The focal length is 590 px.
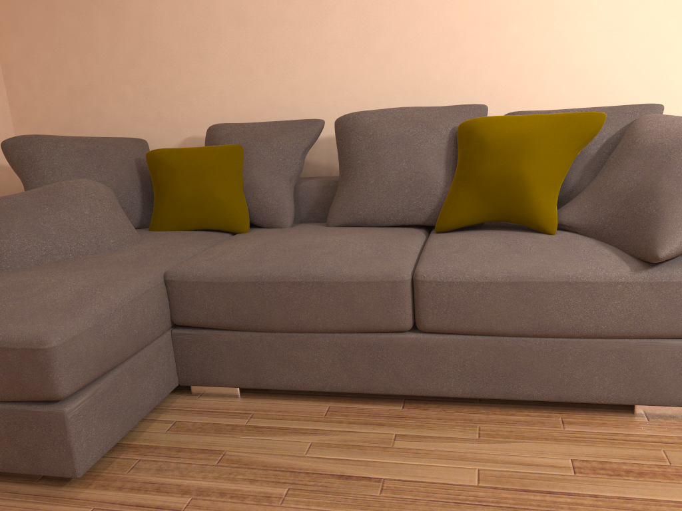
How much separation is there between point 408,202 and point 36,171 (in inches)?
74.3

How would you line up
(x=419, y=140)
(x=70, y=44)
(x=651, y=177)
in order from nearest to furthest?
(x=651, y=177) < (x=419, y=140) < (x=70, y=44)

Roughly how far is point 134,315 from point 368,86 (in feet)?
6.41

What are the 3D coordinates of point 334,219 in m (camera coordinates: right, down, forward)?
(-0.03, -0.18, 2.93)

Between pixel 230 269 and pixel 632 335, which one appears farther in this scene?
pixel 230 269

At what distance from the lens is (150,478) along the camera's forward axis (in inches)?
76.4

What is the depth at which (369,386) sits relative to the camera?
227cm

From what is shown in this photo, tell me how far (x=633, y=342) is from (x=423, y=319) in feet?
2.32

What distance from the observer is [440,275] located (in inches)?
82.5

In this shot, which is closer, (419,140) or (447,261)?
(447,261)

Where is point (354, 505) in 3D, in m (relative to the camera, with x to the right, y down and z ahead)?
(0.04, 0.73, 1.73)

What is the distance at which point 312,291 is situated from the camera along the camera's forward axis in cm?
221

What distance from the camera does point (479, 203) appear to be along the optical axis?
2514 mm

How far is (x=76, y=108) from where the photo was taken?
3.86 metres

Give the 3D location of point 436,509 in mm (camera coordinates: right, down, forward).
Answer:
(273, 727, 1690)

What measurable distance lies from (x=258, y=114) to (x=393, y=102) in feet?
2.72

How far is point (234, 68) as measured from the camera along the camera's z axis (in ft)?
11.7

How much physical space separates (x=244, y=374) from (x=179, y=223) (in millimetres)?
1010

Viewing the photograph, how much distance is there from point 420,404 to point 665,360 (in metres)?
0.87

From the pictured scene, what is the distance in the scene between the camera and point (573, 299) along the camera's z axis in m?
2.00

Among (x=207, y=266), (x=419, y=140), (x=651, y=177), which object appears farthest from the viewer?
(x=419, y=140)

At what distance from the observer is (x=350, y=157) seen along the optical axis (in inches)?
115

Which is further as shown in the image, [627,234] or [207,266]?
[207,266]
